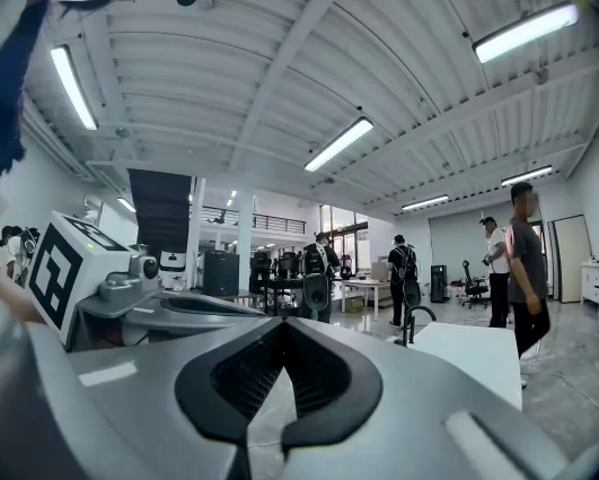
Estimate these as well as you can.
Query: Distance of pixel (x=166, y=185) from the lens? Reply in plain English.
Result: Approximately 2.55 metres.
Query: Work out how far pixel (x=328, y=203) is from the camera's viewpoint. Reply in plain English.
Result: It's 3.84 metres away.
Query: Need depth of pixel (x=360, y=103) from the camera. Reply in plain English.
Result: Approximately 1.51 metres.
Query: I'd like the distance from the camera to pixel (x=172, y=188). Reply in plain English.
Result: 2.61 metres.
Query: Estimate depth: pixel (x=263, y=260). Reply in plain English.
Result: Approximately 3.67 metres.
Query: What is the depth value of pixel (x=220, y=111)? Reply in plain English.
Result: Approximately 1.55 metres.
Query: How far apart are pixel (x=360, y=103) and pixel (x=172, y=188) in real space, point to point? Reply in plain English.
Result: Roughly 3.26 metres in a straight line.
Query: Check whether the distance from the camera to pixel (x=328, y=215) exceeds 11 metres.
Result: No
